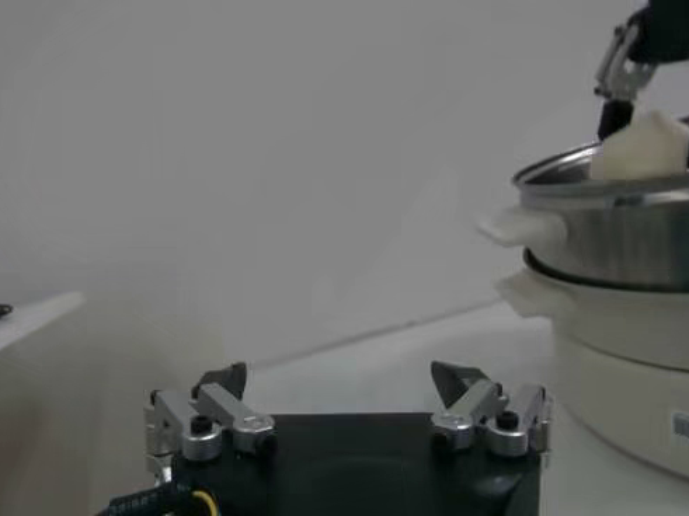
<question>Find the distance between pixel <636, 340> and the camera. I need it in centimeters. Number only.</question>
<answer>31.8</answer>
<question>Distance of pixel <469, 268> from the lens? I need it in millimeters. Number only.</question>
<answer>719</answer>
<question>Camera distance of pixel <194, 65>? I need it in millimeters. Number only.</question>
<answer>647</answer>
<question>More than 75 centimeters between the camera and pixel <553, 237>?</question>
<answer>no</answer>
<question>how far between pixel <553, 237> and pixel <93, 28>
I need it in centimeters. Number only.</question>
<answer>66.1</answer>
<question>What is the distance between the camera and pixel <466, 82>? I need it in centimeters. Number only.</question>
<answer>66.4</answer>
